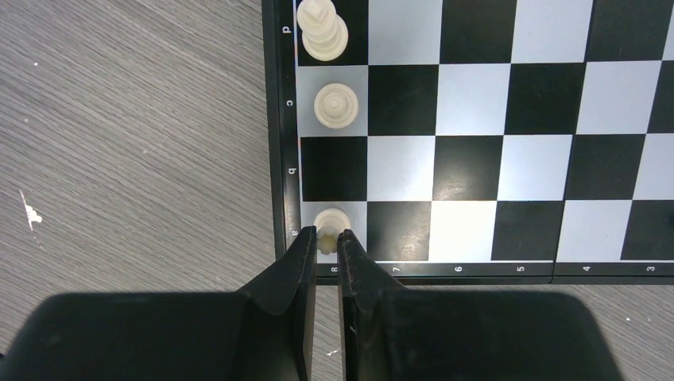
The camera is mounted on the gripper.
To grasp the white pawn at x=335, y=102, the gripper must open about 1.9 cm.
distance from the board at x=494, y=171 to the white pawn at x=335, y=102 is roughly 8.2 cm
